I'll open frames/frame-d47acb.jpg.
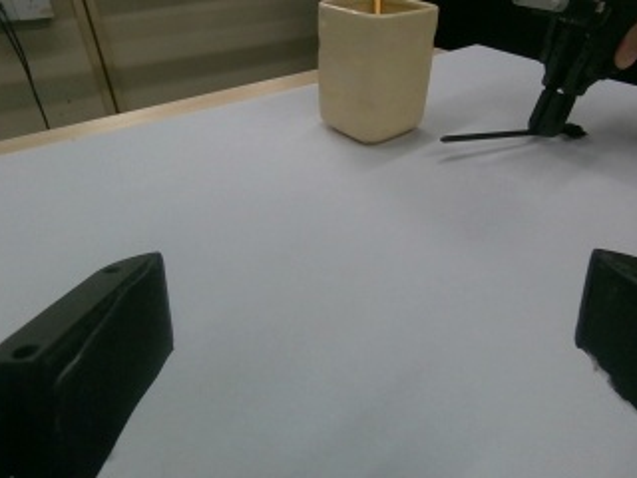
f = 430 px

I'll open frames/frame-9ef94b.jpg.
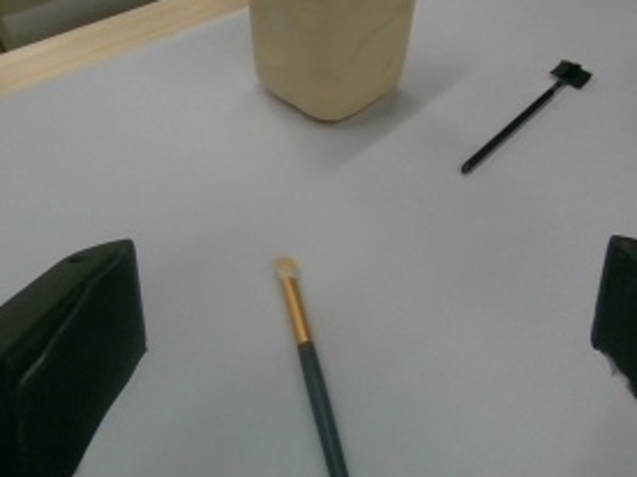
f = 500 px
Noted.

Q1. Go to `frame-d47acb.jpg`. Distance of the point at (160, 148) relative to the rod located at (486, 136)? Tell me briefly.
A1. Roughly 29.6 centimetres in a straight line.

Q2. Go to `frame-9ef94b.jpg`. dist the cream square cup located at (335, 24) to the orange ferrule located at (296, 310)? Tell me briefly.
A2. roughly 15.5 centimetres

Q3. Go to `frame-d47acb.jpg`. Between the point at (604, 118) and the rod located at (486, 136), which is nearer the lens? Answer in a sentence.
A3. That would be the rod located at (486, 136).

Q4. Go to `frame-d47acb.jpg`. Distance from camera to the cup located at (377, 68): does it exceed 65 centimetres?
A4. no

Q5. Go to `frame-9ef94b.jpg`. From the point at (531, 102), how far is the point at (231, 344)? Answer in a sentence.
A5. It's about 26.7 centimetres.

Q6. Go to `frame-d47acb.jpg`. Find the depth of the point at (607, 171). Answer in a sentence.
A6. The depth is 35.9 centimetres.

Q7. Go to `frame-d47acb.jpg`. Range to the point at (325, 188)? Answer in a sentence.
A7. The depth is 33.8 centimetres.

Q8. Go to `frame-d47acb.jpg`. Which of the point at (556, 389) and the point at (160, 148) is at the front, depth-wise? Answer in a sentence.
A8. The point at (556, 389) is closer.

